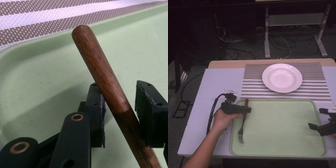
The range offset of the tray @ (46, 87) beyond the brown wooden handle @ (106, 70) is three centimetres.
Of the two, the spot at pixel (71, 38) and the spot at pixel (154, 83), the one nearest the camera is the spot at pixel (71, 38).
The distance from the camera to the spot at pixel (75, 89) comes out to twelve centimetres.
In the depth comparison of the spot at pixel (137, 61) and the spot at pixel (54, 138), the closer one is the spot at pixel (54, 138).
